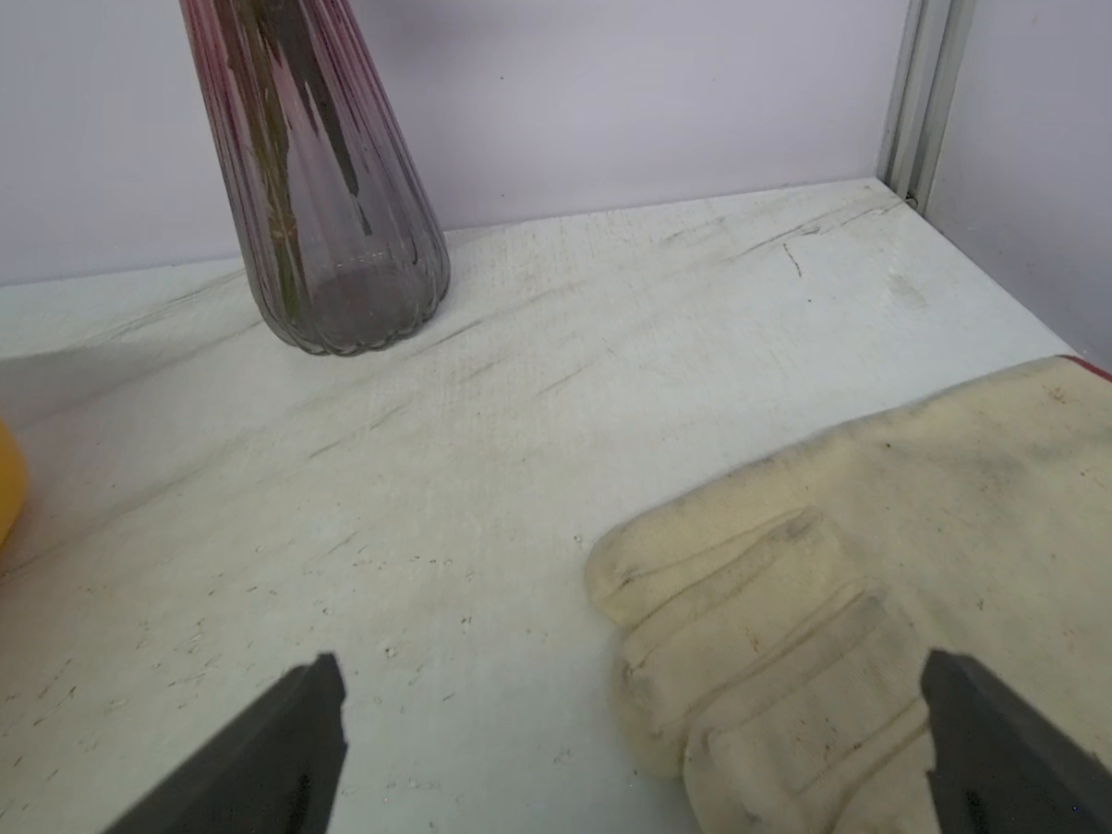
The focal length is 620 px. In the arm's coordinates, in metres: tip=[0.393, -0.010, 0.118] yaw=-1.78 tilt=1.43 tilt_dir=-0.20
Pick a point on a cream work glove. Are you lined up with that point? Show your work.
Cream work glove: at (996, 526)
Where the gripper would land if lowered vertically: below the image
Offset right in the image ≈ 0.132 m
Offset up in the image ≈ 0.105 m
Image right, in the arm's axes = (cos(yaw), sin(yaw)) = (cos(-1.78), sin(-1.78)) = (-0.208, -0.978)
Image up, in the arm's axes = (-sin(yaw), cos(yaw)) = (0.978, -0.208)
Move = offset right · image right + offset up · image up = 0.132 · (-0.208, -0.978) + 0.105 · (0.978, -0.208) = (0.075, -0.151) m
New position = tip + move = (0.393, -0.010) + (0.075, -0.151) = (0.468, -0.161) m
Length of the move = √(0.075² + (-0.151)²) = 0.169 m
Lined up (within 0.02 m)? 0.169 ≥ 0.02, so no
